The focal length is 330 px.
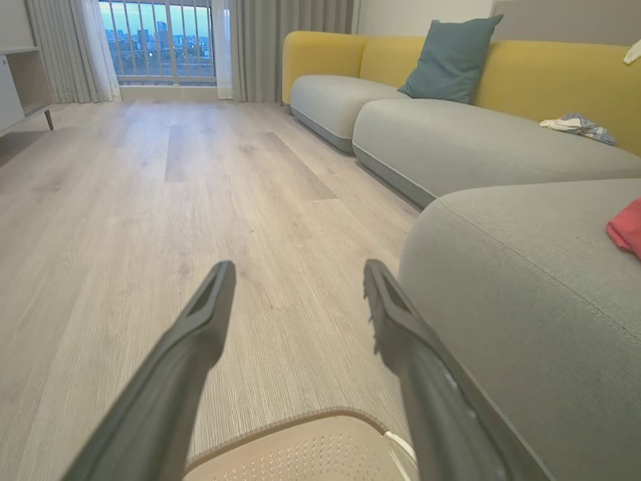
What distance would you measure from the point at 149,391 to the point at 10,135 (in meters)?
2.790

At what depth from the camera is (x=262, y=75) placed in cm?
352.5

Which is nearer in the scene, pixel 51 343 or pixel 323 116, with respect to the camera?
pixel 51 343

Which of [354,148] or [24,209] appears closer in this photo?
[24,209]

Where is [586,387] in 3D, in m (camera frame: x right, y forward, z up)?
(0.302, 0.374, -0.167)

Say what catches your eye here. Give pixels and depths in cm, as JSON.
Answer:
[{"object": "seat", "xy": [518, 301], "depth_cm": 45.8}]

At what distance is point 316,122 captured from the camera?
2.311 metres

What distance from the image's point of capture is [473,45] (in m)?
1.652

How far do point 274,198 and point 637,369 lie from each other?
1.215m

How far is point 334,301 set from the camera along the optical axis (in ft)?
2.844

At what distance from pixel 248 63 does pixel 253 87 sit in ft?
0.831

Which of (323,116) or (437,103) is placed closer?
(437,103)

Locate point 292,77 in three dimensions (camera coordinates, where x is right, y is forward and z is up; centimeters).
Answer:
(-25.2, 284.8, 144.5)

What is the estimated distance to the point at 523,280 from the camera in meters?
0.456

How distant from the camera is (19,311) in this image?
2.433 feet

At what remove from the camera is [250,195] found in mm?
1393

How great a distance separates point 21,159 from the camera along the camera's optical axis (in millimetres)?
1594

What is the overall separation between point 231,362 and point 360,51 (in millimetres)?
2861
